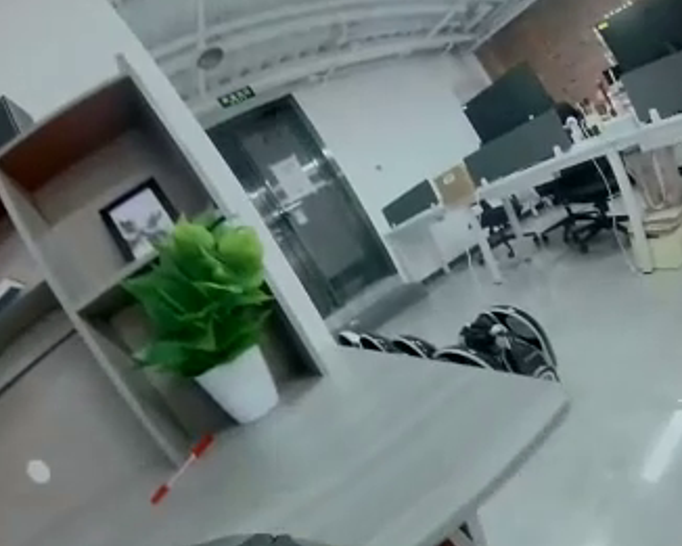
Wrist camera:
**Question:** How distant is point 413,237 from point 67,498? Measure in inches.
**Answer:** Approx. 145.6in.

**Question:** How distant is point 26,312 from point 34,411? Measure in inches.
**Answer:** Approx. 8.7in.

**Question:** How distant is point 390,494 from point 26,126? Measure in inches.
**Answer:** Approx. 28.1in.

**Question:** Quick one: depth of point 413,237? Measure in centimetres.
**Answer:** Approx. 371.2cm.

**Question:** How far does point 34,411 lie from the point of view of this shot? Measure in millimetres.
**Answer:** Approx. 380mm.

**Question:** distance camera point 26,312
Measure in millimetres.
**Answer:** Approx. 341mm.

